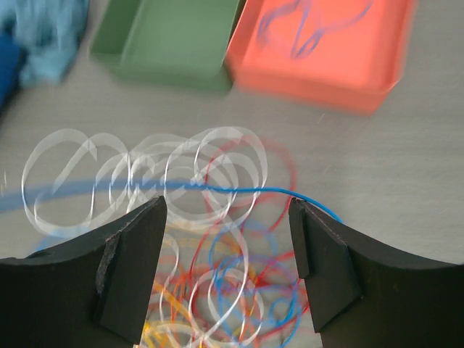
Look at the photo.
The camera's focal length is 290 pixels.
Lining my fingers up with the orange tray seen at x=350, y=72 takes a sideways move of 15 centimeters right.
Lining my fingers up with the green tray seen at x=170, y=43 takes a sideways move of 9 centimeters left.
The along-axis distance from the fingertips to the green tray seen at x=170, y=43 works out to 33 centimeters.
Relative to the camera, the orange tray seen at x=350, y=72 sits at a depth of 35 centimeters.
